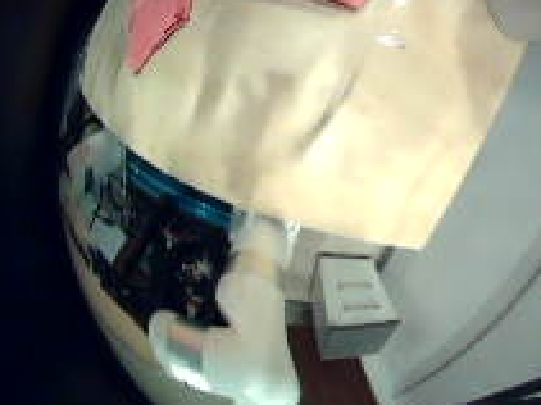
What distance is pixel (252, 185) from the camera at? Measure in centimetres. Answer in JSON.
=> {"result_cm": 35.3}
Depth of pixel (470, 116) from the viewer? Measure in centimetres. Answer in JSON.
=> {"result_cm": 18.9}
How much distance lies between pixel (511, 106) and pixel (344, 173), point to point? Measure in centimetres. Answer in JSON.
=> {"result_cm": 87.8}
For this image, determine the depth of pixel (511, 106). Measure in centimetres. Answer in JSON.
=> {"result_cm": 27.4}
From pixel (360, 170), how far is pixel (470, 116)? Measure in centimetres. Answer in JSON.
=> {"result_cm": 24.6}
Relative to the camera, is pixel (357, 188) farther off than pixel (393, 142)? Answer in JSON.
=> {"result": true}
What's the straight distance from pixel (357, 188) over to pixel (252, 185)? Measure in centimetres. Answer in JSON.
=> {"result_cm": 17.8}
